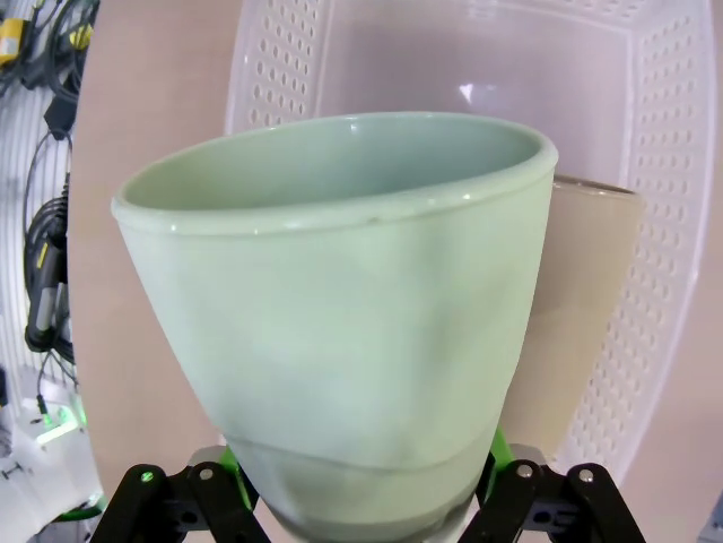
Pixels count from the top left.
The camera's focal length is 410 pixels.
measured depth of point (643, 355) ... 17 centimeters
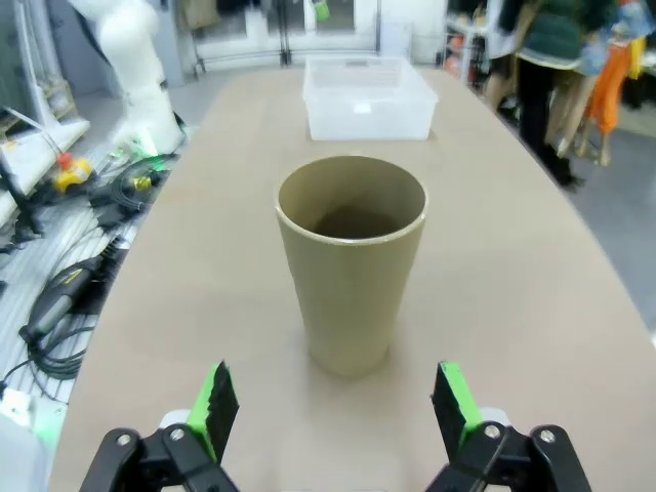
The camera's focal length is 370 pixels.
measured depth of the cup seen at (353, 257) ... 19 centimeters
